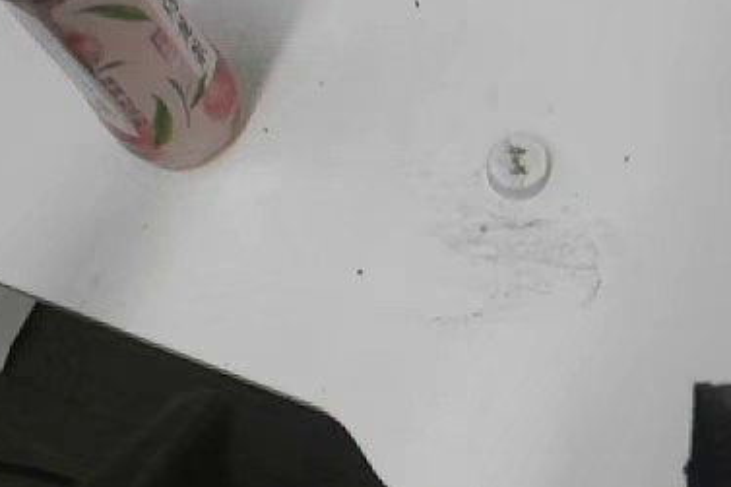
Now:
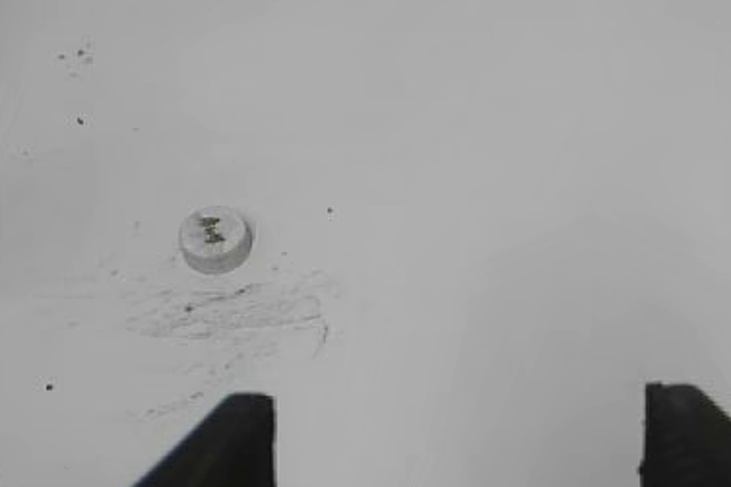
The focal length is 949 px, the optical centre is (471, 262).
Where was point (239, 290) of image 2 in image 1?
[529, 222]
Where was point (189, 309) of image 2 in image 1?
[483, 229]
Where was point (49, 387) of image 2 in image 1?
[358, 272]
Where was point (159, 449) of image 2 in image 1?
[439, 355]
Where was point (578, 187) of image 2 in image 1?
out of view
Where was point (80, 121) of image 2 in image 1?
[417, 3]
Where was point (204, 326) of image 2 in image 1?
[493, 250]
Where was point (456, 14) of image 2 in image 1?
out of view
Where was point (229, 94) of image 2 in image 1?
[558, 3]
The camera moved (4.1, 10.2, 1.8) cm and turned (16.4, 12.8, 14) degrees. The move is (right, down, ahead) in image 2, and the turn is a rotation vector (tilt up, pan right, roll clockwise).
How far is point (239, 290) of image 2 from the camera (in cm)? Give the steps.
Same point in image 1: (529, 222)
Lens distortion: small
Without the rotation = (529, 222) rotated by (-16.4, -12.8, -14) degrees = (337, 511)
Disparity in y = 511 - 290 = 221 px
Pixels from centre = 511 - 262 = 249 px
Depth = (focal length * move down - pixels from centre * move ahead) / disparity = (949 * 10.2 - 249 * 1.8) / 221 = (9679.8 - 448.2) / 221 = 9231.6 / 221 = 41.8 cm
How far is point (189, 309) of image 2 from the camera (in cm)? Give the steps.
Same point in image 1: (483, 229)
Lens distortion: small
Without the rotation = (483, 229) rotated by (-16.4, -12.8, -14) degrees = (291, 532)
Disparity in y = 532 - 309 = 223 px
Pixels from centre = 532 - 262 = 270 px
Depth = (focal length * move down - pixels from centre * move ahead) / disparity = (949 * 10.2 - 270 * 1.8) / 223 = (9679.8 - 486) / 223 = 9193.8 / 223 = 41.2 cm
